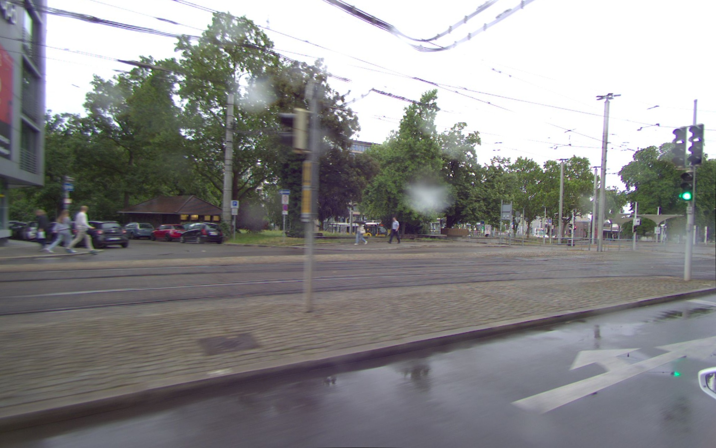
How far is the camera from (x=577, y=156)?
63.8 meters

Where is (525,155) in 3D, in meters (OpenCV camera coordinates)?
(32.51, -13.58, 72.65)

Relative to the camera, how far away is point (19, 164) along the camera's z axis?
18.5 metres

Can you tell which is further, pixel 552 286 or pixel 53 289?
pixel 552 286

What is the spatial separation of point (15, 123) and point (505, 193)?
43.0 metres

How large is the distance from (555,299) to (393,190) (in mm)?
26450

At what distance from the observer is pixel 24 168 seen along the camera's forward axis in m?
19.3

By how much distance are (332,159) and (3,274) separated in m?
23.9

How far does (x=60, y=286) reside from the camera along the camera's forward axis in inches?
241

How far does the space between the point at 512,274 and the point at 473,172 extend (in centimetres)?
4111

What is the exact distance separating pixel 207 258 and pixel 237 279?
15.2 ft

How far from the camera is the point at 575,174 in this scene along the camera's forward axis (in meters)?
65.1

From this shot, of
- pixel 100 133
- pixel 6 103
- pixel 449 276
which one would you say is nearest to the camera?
pixel 449 276

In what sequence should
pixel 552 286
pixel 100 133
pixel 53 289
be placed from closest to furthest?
pixel 53 289 → pixel 552 286 → pixel 100 133

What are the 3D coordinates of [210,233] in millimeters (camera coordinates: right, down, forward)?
(-11102, 485, 27059)

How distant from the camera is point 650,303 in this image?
22.6 ft

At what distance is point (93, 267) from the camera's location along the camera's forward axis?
9.07m

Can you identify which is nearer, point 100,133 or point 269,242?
point 269,242

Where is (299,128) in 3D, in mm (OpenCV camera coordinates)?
(-908, -1401, 5438)

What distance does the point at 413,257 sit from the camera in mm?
15625

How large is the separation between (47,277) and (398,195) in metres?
27.4

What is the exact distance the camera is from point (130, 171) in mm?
39909

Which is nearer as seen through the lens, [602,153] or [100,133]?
[602,153]
